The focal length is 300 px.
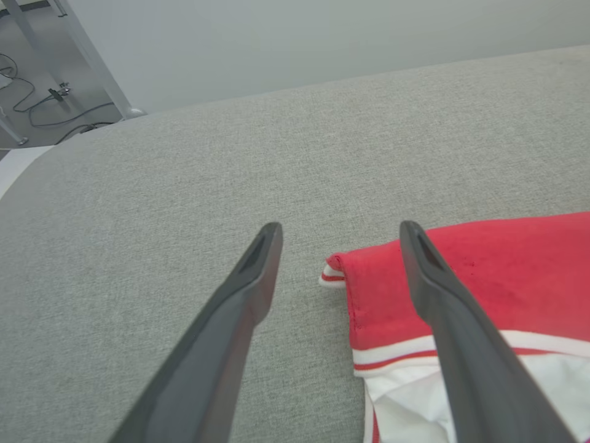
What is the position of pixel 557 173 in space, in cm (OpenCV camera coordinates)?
(21.7, -4.0, 22.0)

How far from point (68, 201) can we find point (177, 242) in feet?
0.478

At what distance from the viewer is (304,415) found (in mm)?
166

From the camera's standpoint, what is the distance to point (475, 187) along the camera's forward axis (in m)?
0.226

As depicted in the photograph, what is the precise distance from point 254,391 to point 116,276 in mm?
139

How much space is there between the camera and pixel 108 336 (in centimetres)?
21.3

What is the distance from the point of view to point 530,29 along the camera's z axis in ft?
1.697

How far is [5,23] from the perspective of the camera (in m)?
2.150

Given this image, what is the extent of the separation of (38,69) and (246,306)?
6.796 ft

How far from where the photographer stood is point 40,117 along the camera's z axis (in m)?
1.251

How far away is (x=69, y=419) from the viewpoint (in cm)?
18.7

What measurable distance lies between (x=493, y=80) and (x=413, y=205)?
9.01 inches

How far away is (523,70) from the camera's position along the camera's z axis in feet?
1.084

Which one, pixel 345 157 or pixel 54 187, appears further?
pixel 54 187

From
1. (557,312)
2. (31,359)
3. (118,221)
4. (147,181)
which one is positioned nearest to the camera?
(557,312)

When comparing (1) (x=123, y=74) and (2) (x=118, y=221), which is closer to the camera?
(2) (x=118, y=221)

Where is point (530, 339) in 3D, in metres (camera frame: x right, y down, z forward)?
(0.127, 0.064, 0.148)

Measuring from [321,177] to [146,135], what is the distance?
22.7cm

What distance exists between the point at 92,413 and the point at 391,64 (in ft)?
2.159

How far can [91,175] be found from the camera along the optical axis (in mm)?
328

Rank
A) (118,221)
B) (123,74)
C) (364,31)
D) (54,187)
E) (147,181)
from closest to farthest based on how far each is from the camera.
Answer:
(118,221) → (147,181) → (54,187) → (364,31) → (123,74)

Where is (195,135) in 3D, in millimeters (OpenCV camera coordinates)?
(-107, -94, 336)

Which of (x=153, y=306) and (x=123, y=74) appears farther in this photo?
(x=123, y=74)
